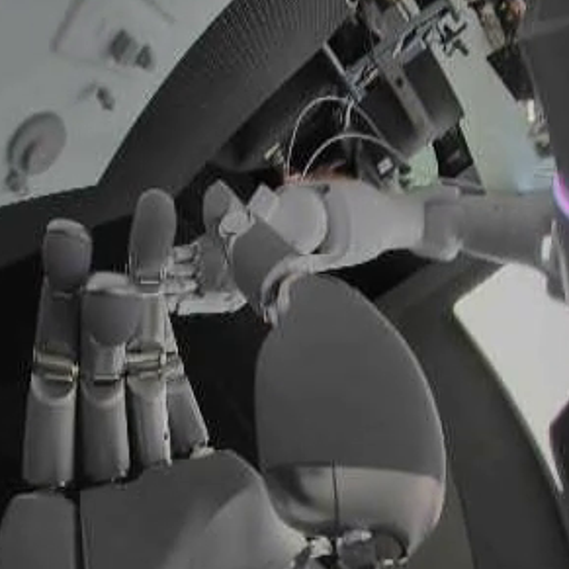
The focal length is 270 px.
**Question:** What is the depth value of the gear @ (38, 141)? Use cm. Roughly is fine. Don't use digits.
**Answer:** Fifteen centimetres.

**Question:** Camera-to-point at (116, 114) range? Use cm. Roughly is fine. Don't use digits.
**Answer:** Twenty-five centimetres.

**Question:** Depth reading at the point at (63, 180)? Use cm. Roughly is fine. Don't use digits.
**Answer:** Twenty-four centimetres.

